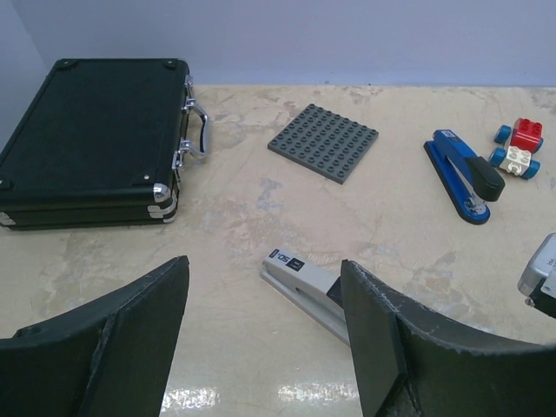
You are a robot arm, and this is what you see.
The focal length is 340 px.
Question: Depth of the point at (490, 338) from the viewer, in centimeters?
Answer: Looks like 6.9 centimeters.

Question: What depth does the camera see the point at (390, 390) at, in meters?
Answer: 0.084 meters or so.

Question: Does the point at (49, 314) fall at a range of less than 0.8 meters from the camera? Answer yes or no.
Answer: Yes

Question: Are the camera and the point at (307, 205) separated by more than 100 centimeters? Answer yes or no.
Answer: No

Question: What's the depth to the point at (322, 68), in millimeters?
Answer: Estimated at 628 millimeters.

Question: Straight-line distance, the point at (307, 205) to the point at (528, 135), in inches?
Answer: ~13.5 inches

